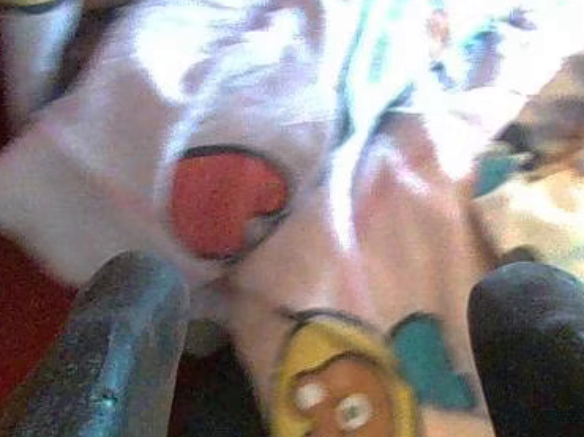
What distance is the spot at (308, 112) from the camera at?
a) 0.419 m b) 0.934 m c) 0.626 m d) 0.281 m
d) 0.281 m
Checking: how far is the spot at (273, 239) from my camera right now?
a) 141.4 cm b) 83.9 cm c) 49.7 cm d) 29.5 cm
d) 29.5 cm
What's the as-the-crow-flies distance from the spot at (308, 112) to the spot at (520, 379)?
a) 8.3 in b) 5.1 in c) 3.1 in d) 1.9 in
a) 8.3 in
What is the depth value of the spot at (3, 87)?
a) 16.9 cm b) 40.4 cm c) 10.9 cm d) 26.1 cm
d) 26.1 cm
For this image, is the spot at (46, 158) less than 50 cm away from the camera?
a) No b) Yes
b) Yes
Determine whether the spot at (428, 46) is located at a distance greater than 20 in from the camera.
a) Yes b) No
b) No
